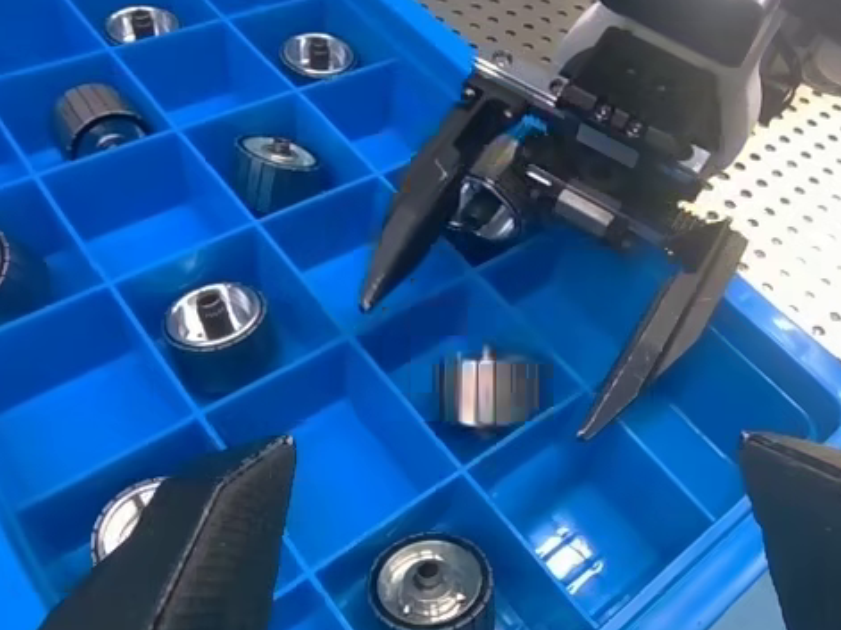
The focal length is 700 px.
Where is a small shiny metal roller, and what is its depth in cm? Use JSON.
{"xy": [131, 25], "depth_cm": 30.2}
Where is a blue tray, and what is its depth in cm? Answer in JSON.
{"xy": [620, 539], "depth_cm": 22.1}
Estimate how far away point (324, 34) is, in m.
0.312
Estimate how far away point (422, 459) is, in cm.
21.3
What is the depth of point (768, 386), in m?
0.226
